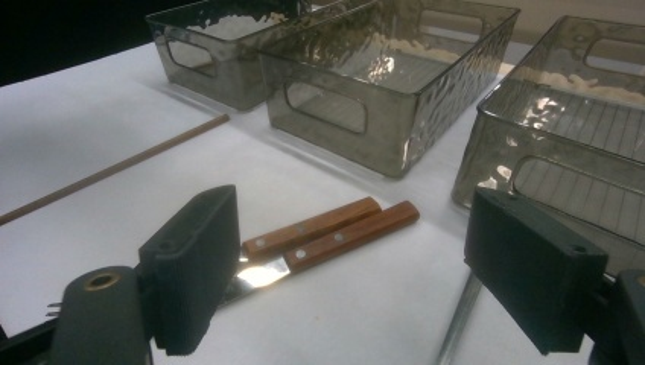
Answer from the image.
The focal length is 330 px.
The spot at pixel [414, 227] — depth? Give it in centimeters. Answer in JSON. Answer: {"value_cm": 23.4}
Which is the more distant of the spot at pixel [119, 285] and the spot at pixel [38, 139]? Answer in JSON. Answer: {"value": "spot at pixel [38, 139]"}
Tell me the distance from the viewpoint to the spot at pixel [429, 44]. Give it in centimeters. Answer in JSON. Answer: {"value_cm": 44.5}
